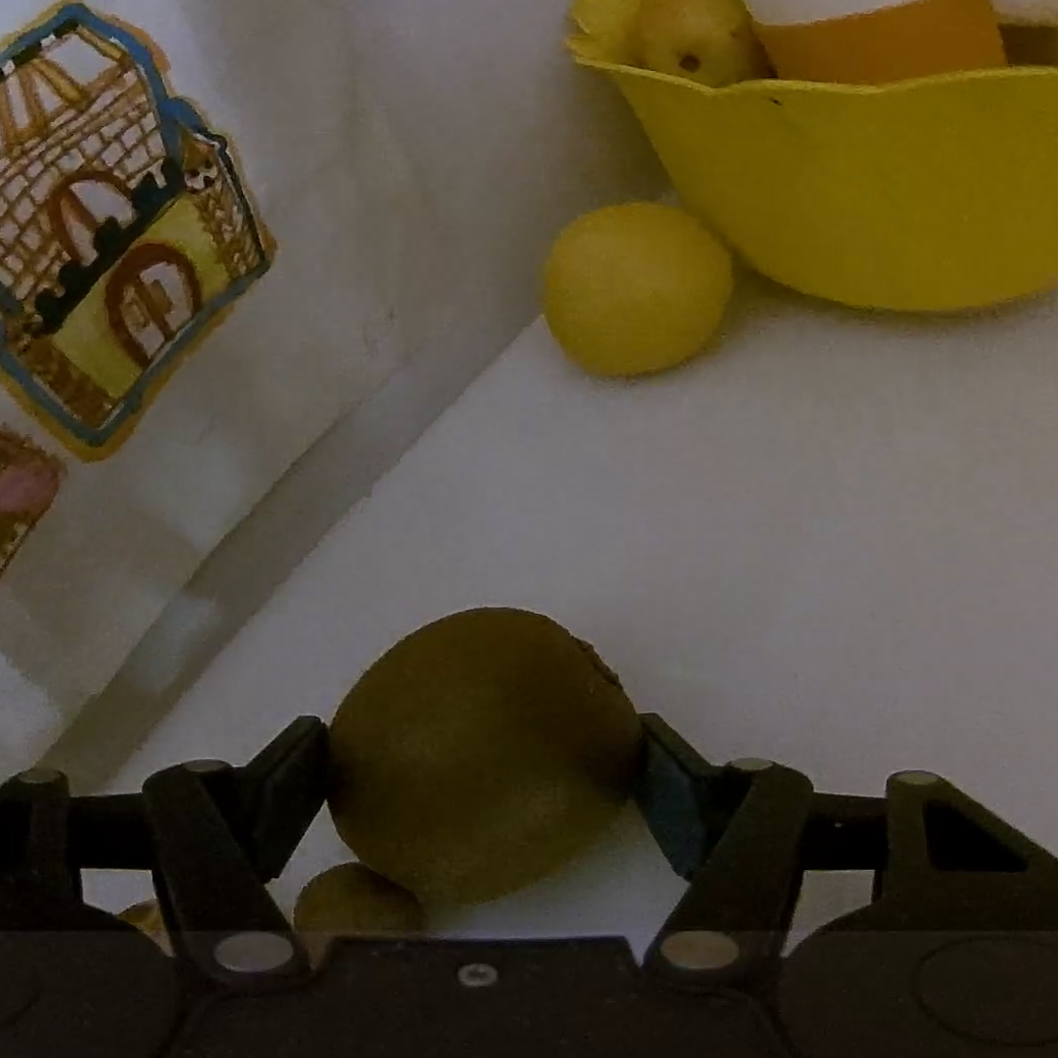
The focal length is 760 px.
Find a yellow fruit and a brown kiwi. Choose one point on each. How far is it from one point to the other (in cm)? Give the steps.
Yellow fruit: at (699, 28), depth ~ 20.3 cm
Brown kiwi: at (486, 755), depth ~ 11.4 cm
Difference across the image ~ 21.8 cm
Depth difference = 20.3 - 11.4 = 8.9 cm
Distance = sqrt(difference across the image**2 + depth difference**2) = sqrt(21.8**2 + 8.9**2) = 23.5 cm
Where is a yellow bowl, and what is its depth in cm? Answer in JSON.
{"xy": [897, 186], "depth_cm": 15.9}
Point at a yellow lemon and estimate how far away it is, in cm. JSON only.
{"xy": [638, 288], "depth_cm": 21.4}
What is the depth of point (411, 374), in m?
0.251
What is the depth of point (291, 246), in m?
0.202
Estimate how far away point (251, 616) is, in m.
0.240
